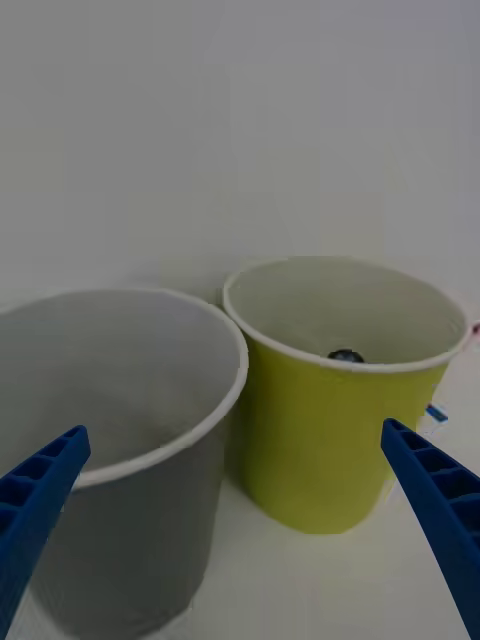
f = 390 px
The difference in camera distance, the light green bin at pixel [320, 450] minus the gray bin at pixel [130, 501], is 119 mm.
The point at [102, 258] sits 364 mm from the camera.
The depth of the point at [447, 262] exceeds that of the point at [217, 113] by 239 mm.
